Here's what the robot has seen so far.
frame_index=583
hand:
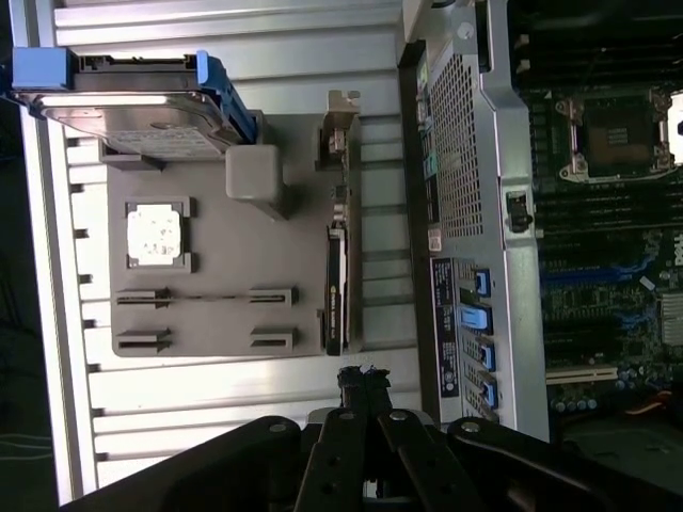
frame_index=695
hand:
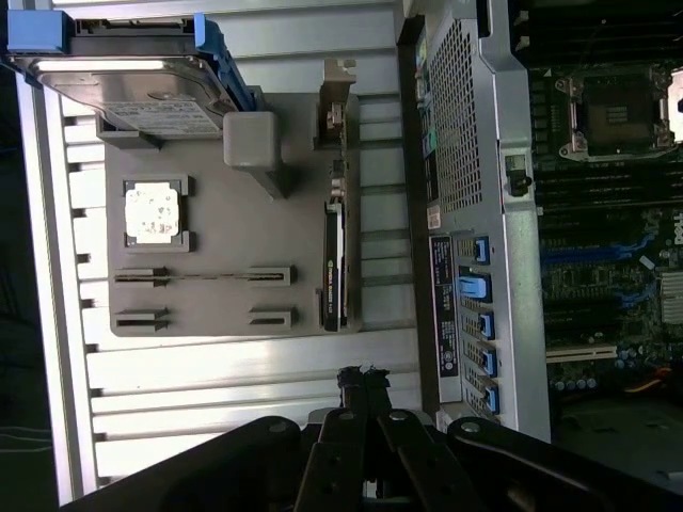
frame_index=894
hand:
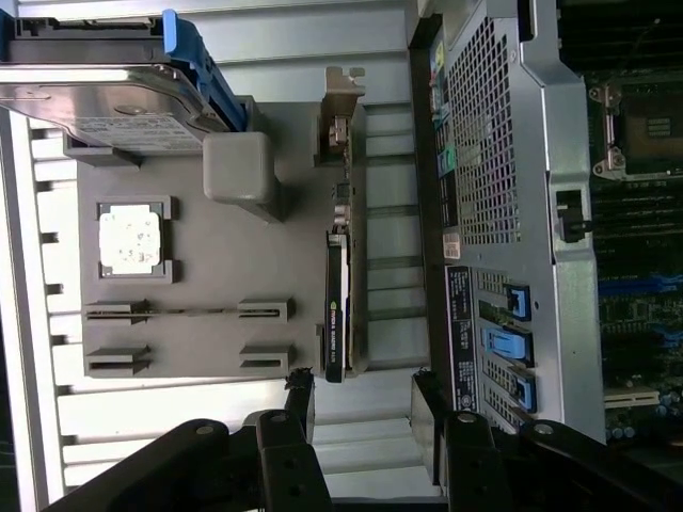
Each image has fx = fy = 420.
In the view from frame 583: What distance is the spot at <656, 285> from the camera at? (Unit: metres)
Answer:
0.355 m
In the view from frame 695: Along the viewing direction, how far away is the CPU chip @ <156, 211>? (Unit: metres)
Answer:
0.345 m
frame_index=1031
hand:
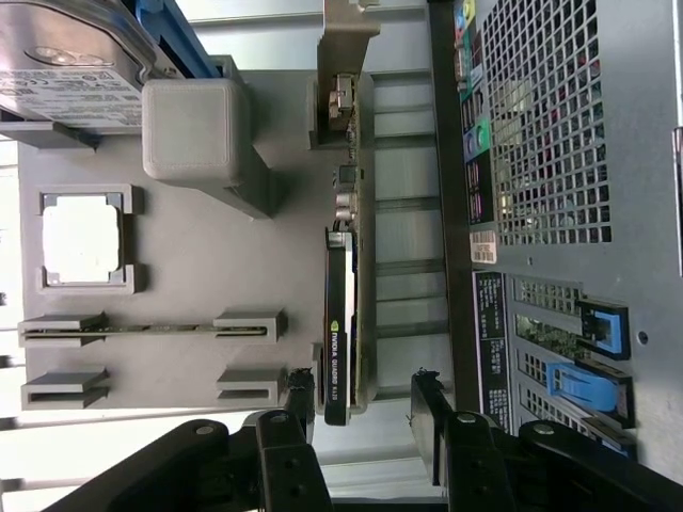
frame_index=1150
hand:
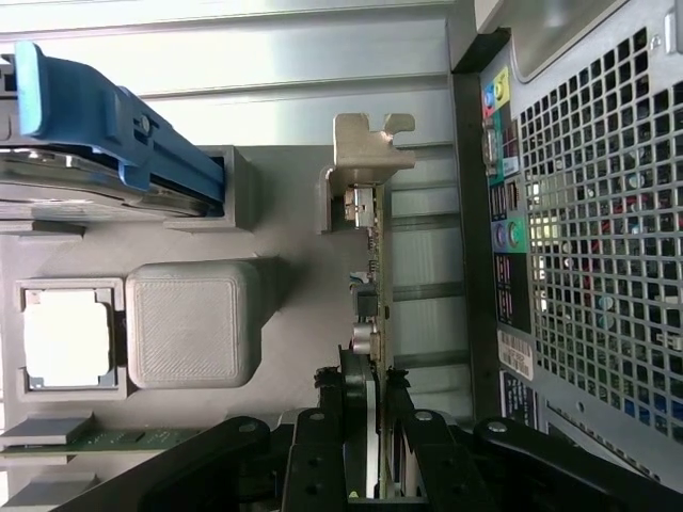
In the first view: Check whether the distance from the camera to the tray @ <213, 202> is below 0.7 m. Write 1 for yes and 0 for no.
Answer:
1
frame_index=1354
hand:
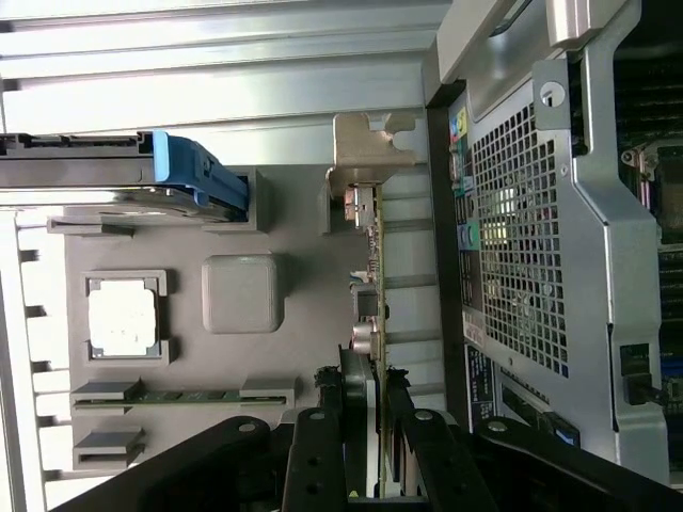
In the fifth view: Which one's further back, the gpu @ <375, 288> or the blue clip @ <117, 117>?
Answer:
The gpu
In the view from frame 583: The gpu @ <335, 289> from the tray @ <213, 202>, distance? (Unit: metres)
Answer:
0.145 m
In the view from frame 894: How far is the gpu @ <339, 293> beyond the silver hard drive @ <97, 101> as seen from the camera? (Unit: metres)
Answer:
0.052 m
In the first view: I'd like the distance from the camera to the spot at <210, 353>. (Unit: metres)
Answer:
0.364 m
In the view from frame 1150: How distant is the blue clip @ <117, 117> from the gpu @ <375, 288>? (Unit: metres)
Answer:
0.105 m
